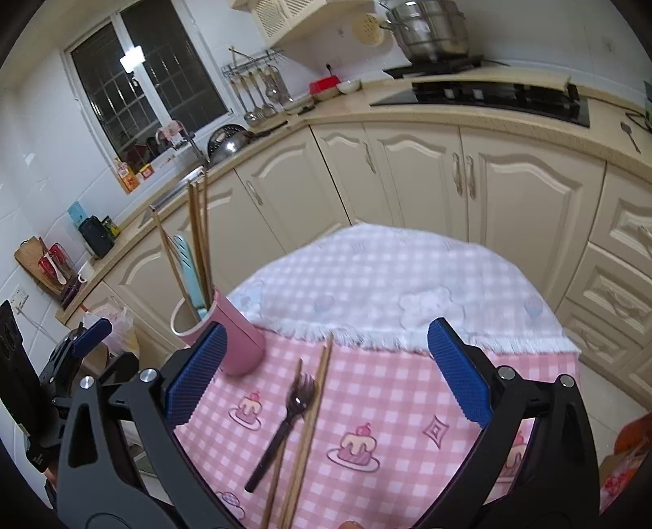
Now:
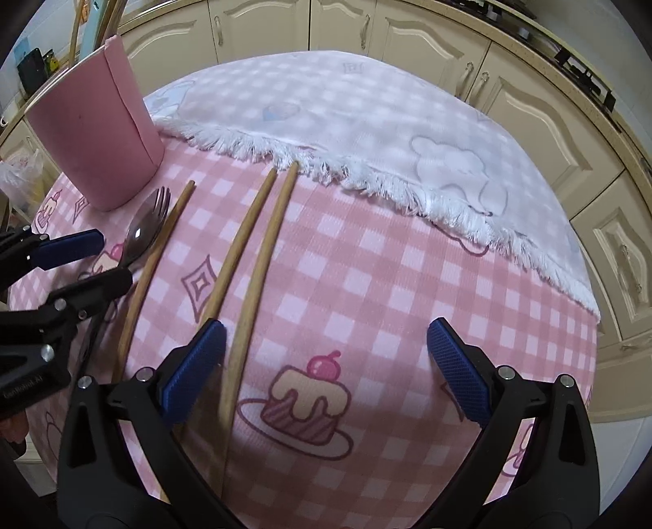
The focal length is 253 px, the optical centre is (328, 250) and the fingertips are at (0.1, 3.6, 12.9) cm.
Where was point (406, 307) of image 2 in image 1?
[399, 398]
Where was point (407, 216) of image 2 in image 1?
[398, 352]
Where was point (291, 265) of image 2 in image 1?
[344, 391]
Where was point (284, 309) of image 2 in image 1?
[343, 410]
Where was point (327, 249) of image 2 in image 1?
[359, 380]
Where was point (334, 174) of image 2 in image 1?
[357, 342]
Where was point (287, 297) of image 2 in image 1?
[344, 404]
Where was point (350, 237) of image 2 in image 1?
[369, 371]
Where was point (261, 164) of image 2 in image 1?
[321, 343]
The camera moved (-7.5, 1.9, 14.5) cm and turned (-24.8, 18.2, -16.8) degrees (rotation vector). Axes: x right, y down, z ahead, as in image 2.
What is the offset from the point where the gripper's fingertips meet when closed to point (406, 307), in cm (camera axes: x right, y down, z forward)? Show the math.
Match in image 1: (399, 398)
Lens distortion: noticeable, but triangulation still works here
With the camera's turn undone = (399, 398) rotated by (24.8, -18.2, 16.8) degrees = (289, 275)
Disparity in x = 289 - 406 = -117 px
Pixels from centre = 289 - 328 = -39 px
Depth = (focal length · move right - pixels from centre · move ahead) / disparity = (253 · (-7.5) - (-39) · 14.5) / (-117) = (-1897.5 - (-565.5)) / (-117) = -1332 / (-117) = 11.4 cm
Right of the camera ≈ 3.7 cm
Down from the camera ≈ 2.7 cm
From the fingertips = (right, down, depth) - fingertips = (3.7, 2.7, 11.4) - (0.1, 3.6, 12.9) = (3.6, -0.9, -1.5) cm
Would the fingertips close on that exact spot? maybe
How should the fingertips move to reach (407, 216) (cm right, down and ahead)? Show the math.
Match in image 1: (398, 352)
Lens distortion: small
With the camera's turn undone = (398, 352) rotated by (24.8, -18.2, 16.8) degrees = (300, 240)
Disparity in x = 300 - 407 = -107 px
Pixels from centre = 300 - 328 = -28 px
Depth = (focal length · move right - pixels from centre · move ahead) / disparity = (253 · (-7.5) - (-28) · 14.5) / (-107) = (-1897.5 - (-406)) / (-107) = -1491.5 / (-107) = 13.9 cm
Right of the camera ≈ 4.6 cm
Down from the camera ≈ -2.0 cm
From the fingertips = (right, down, depth) - fingertips = (4.6, -2.0, 13.9) - (0.1, 3.6, 12.9) = (4.5, -5.6, 1.0) cm
Would the fingertips close on that exact spot? no
